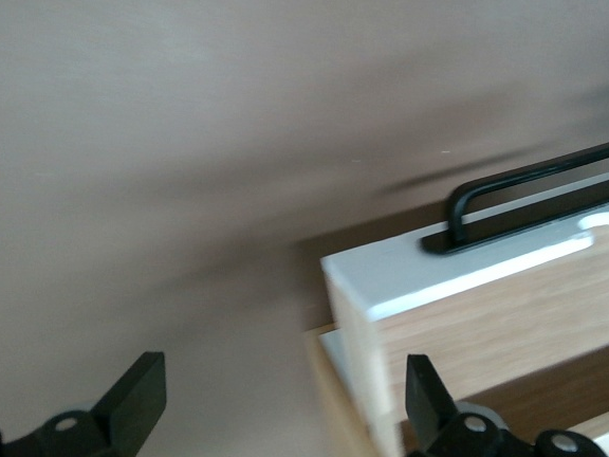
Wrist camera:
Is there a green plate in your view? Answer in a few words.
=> No, there isn't.
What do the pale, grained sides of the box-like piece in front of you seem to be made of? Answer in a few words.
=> Wood or wood-effect board
How far to go forward till I'm level with the drawer located at (478, 267)?
=> 7.8 centimetres
For the fingers to point straight at the drawer located at (478, 267), how much horizontal and vertical travel is needed?
=> Right: 10.7 centimetres; up: 2.1 centimetres
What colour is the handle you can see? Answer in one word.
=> Black
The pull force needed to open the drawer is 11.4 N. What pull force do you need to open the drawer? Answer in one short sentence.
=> The drawer needs a pull force of 11.4 N to open.
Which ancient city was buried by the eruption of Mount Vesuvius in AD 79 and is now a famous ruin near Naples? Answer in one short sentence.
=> The city was Pompeii.
